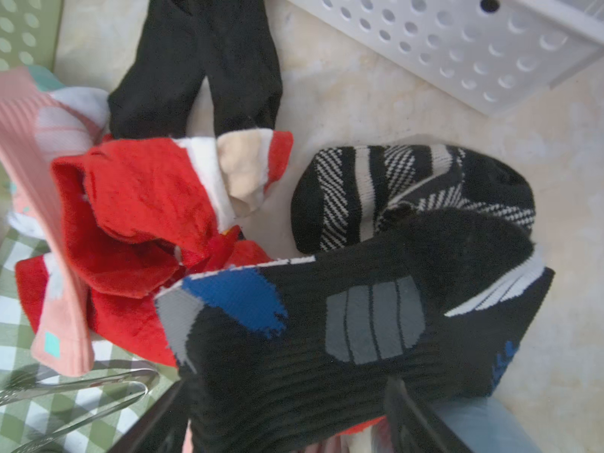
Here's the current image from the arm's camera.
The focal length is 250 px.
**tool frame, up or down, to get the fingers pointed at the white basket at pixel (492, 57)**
up

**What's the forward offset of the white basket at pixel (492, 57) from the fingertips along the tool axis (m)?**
about 0.091 m

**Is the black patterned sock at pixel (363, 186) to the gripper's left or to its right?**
right

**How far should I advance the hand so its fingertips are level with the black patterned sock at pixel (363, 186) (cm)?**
about 10.8 cm

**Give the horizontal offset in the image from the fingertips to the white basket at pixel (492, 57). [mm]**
right by 100 mm

